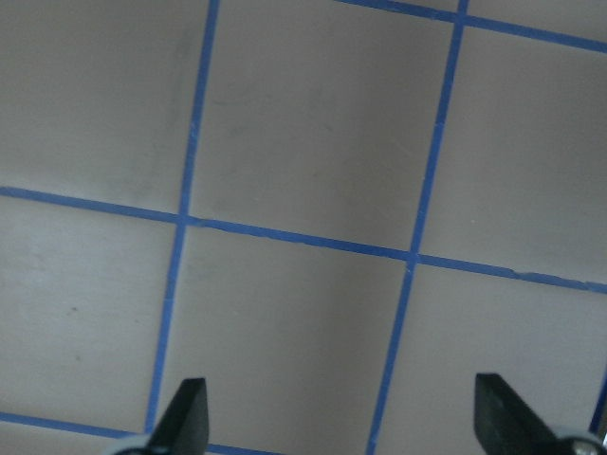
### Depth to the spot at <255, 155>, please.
0.437 metres

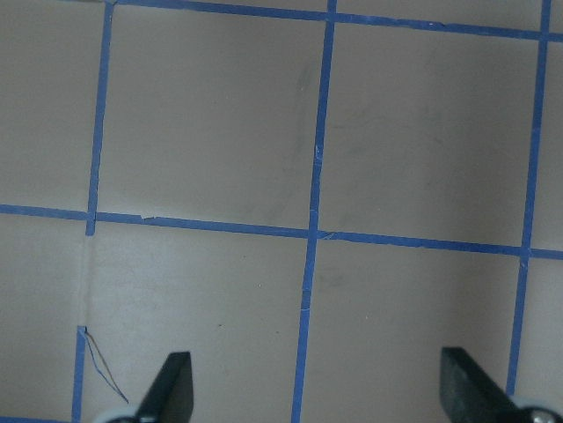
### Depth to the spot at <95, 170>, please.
0.451 metres

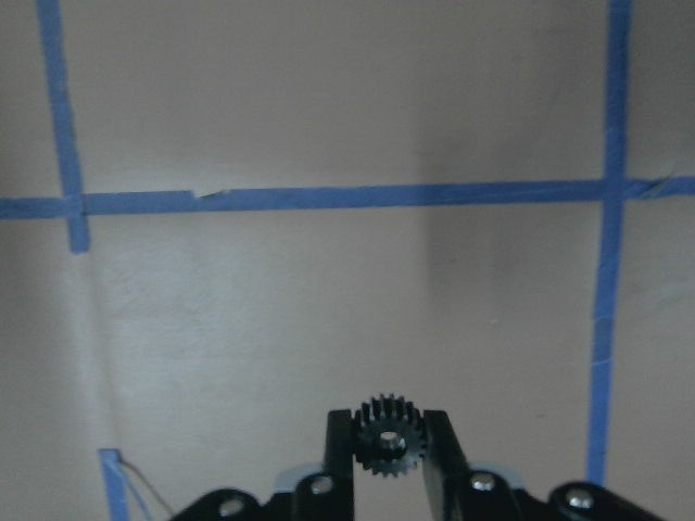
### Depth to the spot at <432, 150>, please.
0.227 metres

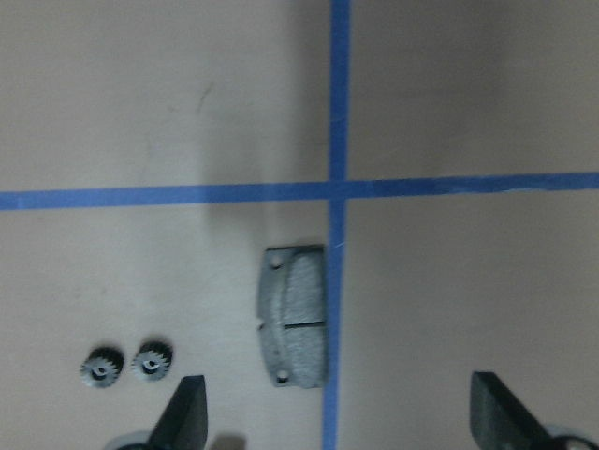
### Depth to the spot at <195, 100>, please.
0.225 metres

